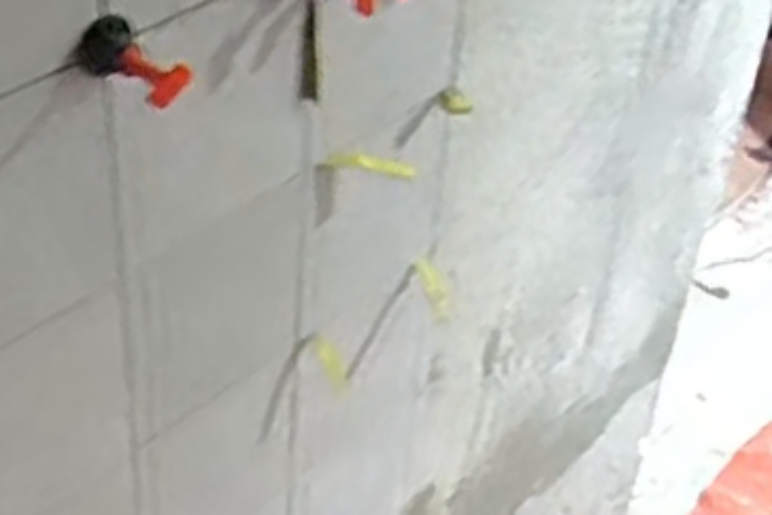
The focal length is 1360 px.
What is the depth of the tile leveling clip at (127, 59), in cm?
66.1
